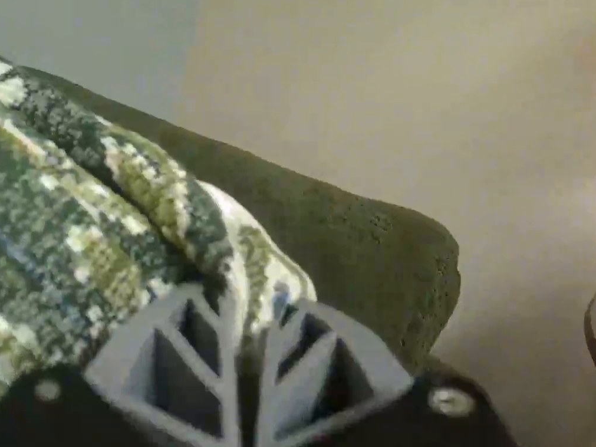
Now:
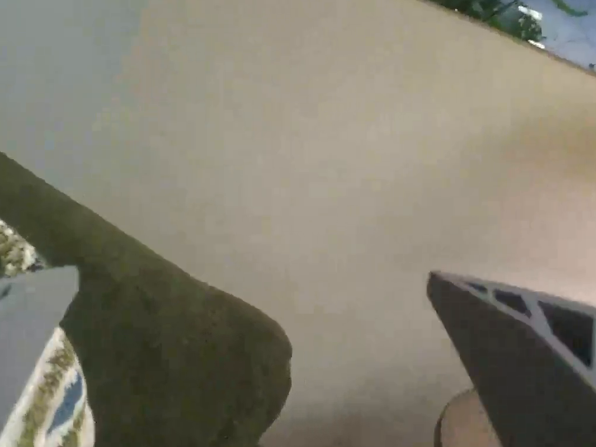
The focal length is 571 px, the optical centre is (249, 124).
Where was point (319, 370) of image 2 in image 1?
hidden
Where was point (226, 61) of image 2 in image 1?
[303, 5]
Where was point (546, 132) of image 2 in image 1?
out of view
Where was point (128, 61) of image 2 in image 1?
[204, 23]
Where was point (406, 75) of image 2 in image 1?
out of view
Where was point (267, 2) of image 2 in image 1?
out of view
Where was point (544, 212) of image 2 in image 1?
out of view
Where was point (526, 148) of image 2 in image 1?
out of view
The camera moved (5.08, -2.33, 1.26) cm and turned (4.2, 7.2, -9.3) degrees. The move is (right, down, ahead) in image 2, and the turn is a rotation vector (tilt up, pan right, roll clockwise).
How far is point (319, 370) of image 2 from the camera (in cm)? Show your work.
In image 1: hidden, so can't triangulate
Depth ≈ 134.1 cm
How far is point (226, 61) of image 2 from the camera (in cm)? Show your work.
In image 1: (303, 5)
Lens distortion: small
With the camera's turn undone = (303, 5) rotated by (-4.2, -7.2, 9.3) degrees = (246, 53)
Disparity in x = 246 - 226 = 20 px
Pixels from centre = 246 - 249 = -3 px
Depth = (focal length · move right - pixels from centre · move ahead) / disparity = (571 · 5.08 - (-3) · 1.26) / 20 = (2900.68 - (-3.78)) / 20 = 2904.46 / 20 = 145.2 cm
